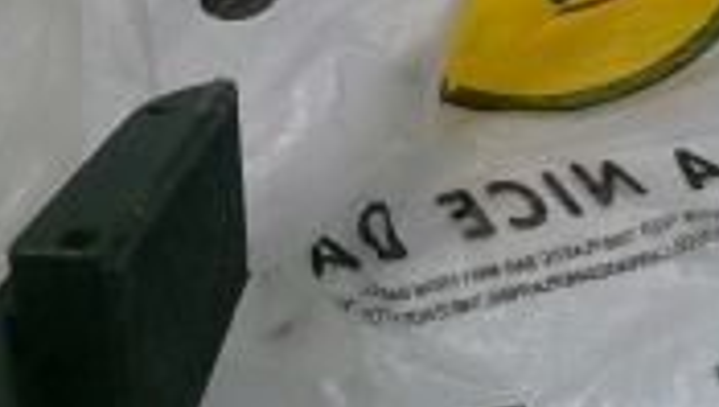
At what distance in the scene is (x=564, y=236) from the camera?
21.5 centimetres

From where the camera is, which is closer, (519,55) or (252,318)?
(252,318)

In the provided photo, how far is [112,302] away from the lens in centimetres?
7.1

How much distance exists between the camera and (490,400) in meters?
0.193

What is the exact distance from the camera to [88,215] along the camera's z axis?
0.076m

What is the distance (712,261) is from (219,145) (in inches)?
6.00

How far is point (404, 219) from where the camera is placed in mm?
220

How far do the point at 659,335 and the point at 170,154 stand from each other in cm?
14.6

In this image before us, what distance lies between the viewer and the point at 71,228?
0.074 metres

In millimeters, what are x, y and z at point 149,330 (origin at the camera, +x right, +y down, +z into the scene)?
(-17, 10, 78)

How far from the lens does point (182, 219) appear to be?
8.4 cm

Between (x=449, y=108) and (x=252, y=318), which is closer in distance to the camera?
(x=252, y=318)

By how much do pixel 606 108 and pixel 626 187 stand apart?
1.00 inches

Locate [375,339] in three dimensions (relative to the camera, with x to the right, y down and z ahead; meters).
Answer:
(0.004, 0.029, 0.202)

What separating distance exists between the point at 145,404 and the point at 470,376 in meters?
0.127

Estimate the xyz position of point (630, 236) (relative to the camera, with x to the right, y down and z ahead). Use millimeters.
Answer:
(66, 8, 214)

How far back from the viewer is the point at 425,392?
0.638ft

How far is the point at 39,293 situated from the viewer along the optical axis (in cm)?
7.2

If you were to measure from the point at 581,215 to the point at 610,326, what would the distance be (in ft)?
0.098
